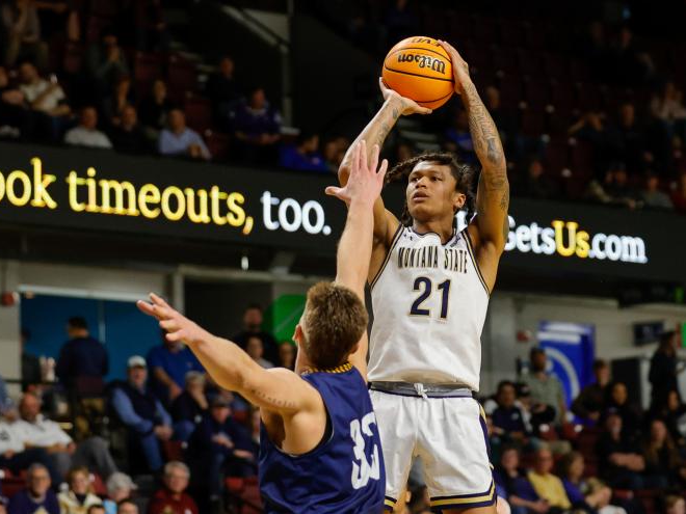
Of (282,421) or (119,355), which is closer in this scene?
(282,421)

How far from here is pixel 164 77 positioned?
58.5ft

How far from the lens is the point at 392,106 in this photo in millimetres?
7291

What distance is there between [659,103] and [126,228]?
9.55 m

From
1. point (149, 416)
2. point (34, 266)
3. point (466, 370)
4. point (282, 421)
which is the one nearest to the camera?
point (282, 421)

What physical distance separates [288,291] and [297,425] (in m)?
13.4

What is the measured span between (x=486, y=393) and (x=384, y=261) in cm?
1262

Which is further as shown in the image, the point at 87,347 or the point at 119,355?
the point at 119,355

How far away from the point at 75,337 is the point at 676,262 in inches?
269

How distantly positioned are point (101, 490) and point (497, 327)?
26.5ft

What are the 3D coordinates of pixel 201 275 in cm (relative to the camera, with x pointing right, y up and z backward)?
(-163, -21, -1833)

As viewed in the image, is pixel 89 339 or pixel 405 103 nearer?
pixel 405 103

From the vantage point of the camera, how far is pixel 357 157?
6316mm

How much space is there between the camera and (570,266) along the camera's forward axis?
1673cm

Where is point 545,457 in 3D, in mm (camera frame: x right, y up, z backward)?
(1939, -1924, -15313)

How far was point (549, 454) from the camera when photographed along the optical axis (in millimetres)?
15391

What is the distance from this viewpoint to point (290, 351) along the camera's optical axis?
14.9m

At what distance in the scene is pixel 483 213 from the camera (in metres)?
7.51

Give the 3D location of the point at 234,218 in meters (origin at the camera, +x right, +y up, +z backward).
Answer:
(-1.01, 0.36, -14.93)

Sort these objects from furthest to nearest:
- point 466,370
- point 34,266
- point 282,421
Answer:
point 34,266
point 466,370
point 282,421

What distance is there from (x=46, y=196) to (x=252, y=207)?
6.81ft

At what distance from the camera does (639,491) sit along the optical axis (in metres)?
16.4

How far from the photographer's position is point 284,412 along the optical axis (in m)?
5.28
